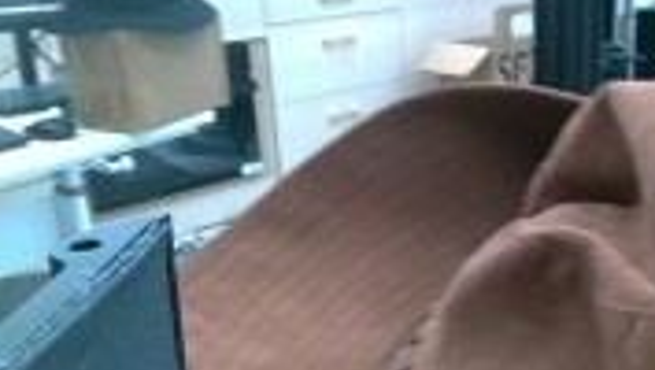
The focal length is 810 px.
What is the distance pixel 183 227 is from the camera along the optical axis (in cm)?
281.4

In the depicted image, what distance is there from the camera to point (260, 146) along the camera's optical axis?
2.896 metres

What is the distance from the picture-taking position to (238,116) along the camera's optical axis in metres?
2.837

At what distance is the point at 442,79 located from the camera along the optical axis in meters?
3.032

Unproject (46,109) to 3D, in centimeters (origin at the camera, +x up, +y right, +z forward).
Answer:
(14.7, -54.6, 166.9)

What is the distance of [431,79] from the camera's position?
3193 millimetres

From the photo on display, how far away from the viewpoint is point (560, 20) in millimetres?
1293

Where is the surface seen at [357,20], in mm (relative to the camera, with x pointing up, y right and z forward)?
(598, 117, 2974)

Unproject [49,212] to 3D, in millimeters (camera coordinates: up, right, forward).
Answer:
(-65, -612, 1882)

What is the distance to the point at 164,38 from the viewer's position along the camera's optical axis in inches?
57.65

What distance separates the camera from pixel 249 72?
9.224ft

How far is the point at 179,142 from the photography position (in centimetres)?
275.8
